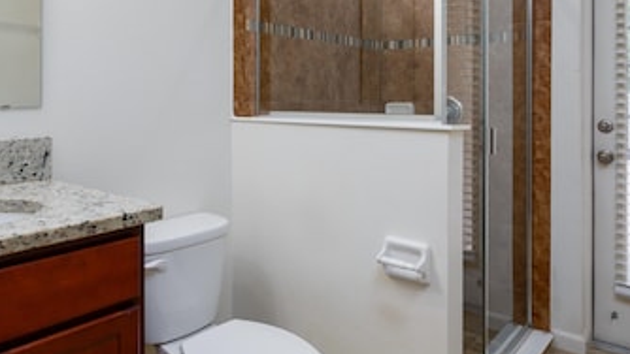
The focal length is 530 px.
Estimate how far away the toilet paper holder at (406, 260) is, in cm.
163.5
